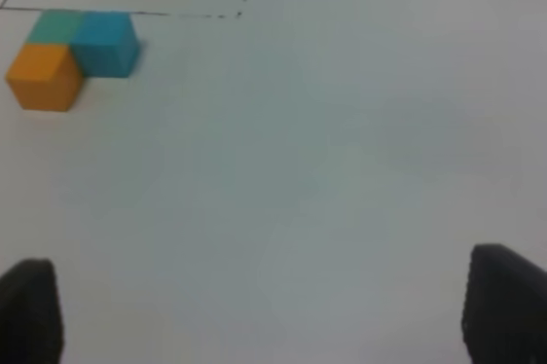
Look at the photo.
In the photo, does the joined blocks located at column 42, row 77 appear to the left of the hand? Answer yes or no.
Yes.

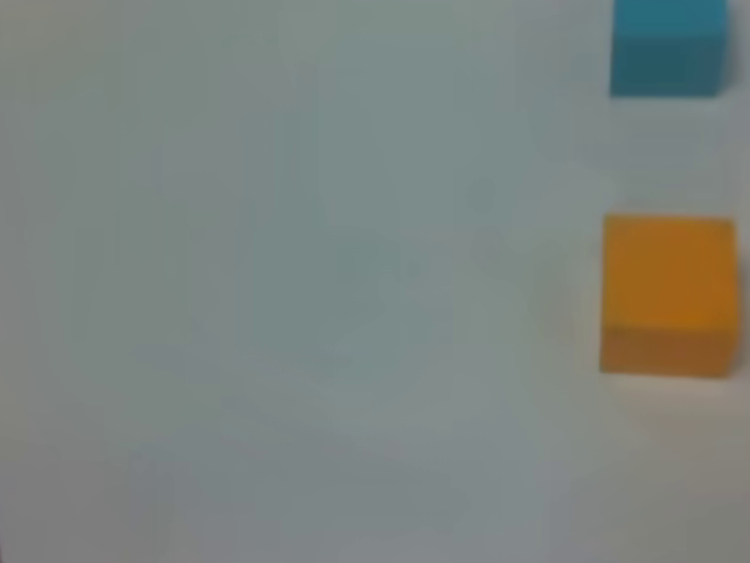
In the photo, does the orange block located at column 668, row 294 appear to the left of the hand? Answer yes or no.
No.

